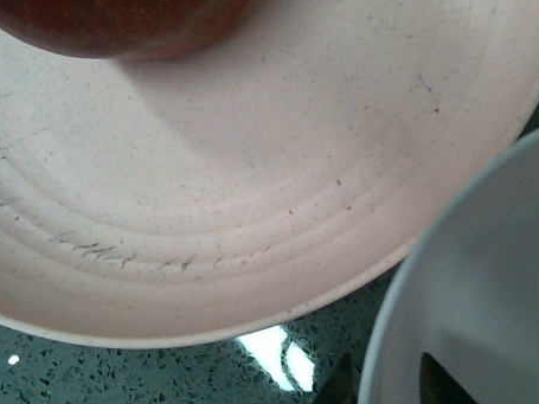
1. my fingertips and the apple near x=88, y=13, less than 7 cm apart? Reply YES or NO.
NO
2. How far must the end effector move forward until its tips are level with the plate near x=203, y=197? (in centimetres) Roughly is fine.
6 cm
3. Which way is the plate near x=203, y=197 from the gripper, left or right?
left
